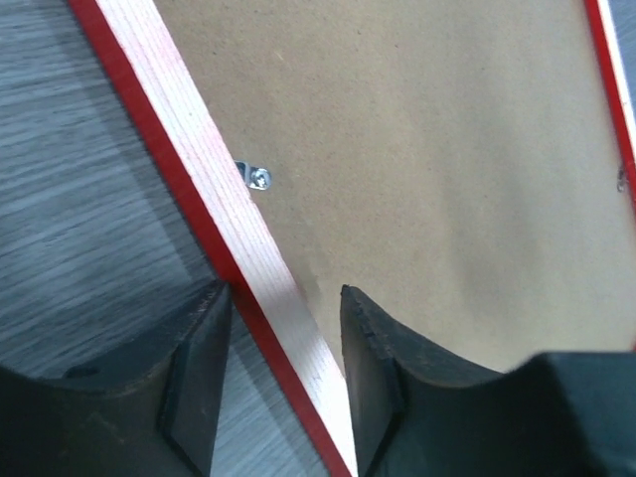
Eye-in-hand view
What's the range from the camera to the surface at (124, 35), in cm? about 11.5 cm
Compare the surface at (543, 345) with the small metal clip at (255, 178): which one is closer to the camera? the small metal clip at (255, 178)
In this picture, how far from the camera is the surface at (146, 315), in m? about 0.133 m
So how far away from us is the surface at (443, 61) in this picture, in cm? about 21.0 cm
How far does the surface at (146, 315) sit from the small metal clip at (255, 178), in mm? about 58 mm
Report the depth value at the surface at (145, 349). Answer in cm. about 8.5 cm
